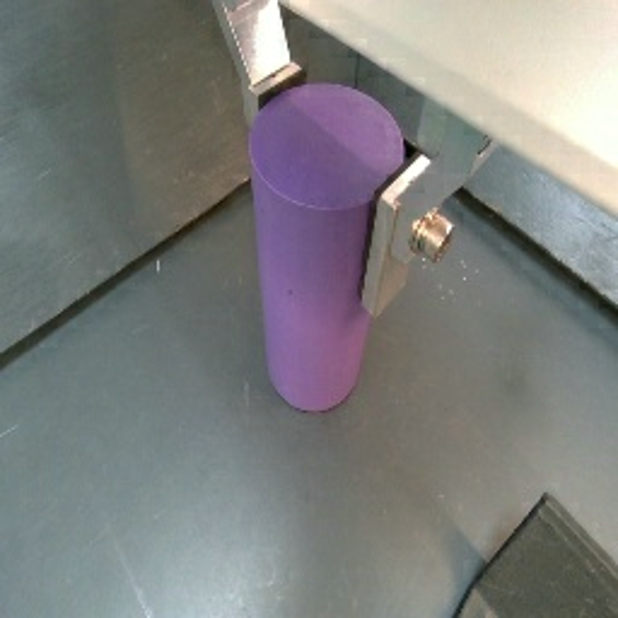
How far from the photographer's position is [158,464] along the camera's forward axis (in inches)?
6.96

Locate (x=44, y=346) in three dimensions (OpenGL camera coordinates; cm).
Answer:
(-13.9, -1.4, -20.2)

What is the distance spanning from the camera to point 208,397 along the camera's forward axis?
0.19 metres

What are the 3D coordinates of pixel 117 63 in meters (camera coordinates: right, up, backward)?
(-0.102, 0.103, -0.207)

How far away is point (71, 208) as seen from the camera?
0.662 ft

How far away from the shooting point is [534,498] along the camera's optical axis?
17.3cm

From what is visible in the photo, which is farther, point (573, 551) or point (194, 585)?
point (194, 585)

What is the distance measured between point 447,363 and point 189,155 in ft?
0.58

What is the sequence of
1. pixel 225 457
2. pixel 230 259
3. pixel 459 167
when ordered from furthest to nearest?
pixel 230 259 > pixel 225 457 > pixel 459 167

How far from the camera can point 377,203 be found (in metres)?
0.12

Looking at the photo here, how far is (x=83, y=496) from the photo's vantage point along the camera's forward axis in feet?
0.56

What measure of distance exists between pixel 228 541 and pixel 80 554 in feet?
0.20

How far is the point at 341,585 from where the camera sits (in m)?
0.16

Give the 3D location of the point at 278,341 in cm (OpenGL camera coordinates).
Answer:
(-1.0, -1.0, -17.3)

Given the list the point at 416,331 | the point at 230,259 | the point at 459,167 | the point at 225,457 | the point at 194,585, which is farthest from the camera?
the point at 230,259

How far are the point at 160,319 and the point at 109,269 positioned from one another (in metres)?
0.04

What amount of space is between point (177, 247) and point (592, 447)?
9.47 inches

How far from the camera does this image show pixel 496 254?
0.783 ft

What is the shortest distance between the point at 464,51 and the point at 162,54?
208 mm

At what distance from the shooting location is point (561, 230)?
0.22 metres

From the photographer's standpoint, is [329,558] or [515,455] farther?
[515,455]

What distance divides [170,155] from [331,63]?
0.421 feet

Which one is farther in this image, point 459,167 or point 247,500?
point 247,500
